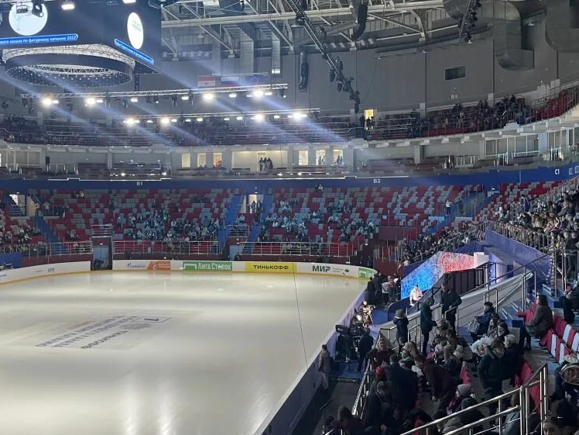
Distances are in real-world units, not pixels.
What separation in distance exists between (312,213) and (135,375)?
27.2m

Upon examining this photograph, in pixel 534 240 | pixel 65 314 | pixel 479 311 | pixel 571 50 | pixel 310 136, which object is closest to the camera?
pixel 479 311

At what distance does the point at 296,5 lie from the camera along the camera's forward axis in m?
21.1

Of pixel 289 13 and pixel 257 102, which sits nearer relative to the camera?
pixel 289 13

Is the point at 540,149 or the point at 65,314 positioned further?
the point at 540,149

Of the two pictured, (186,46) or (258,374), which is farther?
(186,46)

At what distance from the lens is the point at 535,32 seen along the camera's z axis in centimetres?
3305

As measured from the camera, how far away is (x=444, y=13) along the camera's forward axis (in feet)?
118

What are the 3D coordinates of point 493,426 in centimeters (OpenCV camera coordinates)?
(207, 212, 727)

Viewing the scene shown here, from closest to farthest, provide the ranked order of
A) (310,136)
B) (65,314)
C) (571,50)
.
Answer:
(65,314)
(571,50)
(310,136)

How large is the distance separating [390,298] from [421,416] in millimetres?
14032

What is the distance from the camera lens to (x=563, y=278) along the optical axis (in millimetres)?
12456

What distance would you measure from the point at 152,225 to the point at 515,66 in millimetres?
21692

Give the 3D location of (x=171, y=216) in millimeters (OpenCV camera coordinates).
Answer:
(-7355, -53, 42051)

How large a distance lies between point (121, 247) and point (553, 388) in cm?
3279

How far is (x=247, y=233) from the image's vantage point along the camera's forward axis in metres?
39.8

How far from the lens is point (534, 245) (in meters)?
18.2

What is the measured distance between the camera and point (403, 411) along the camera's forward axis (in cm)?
865

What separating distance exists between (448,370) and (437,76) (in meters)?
32.0

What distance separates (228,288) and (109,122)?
2084 centimetres

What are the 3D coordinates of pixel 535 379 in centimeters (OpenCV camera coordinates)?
(232, 154, 680)

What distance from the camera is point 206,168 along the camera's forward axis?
4353cm

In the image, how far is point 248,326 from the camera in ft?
64.6
